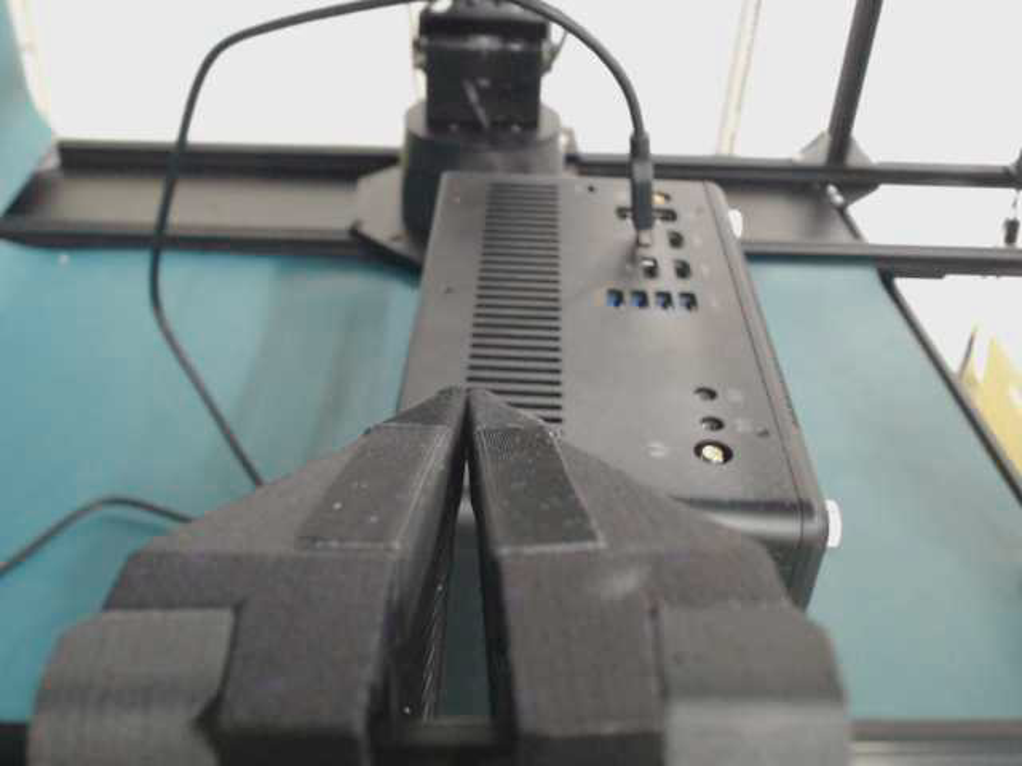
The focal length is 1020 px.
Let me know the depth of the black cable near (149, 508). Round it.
0.55 metres.

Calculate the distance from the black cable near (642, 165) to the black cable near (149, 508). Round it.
0.33 metres.

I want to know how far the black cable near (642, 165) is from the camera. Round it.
0.38 metres.

